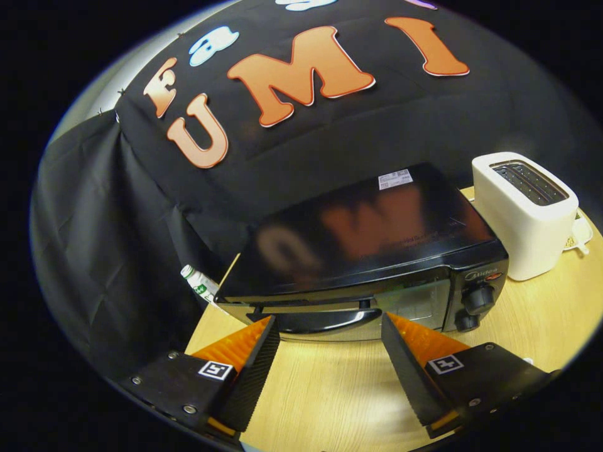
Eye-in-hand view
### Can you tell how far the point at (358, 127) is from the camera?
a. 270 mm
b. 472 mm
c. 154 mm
b

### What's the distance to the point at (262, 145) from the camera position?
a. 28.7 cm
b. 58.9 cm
b

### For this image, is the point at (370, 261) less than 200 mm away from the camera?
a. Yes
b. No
a

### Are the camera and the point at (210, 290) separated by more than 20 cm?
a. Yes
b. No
a

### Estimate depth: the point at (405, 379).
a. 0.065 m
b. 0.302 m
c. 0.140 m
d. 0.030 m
a

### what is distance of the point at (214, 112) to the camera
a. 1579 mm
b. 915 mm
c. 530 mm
c

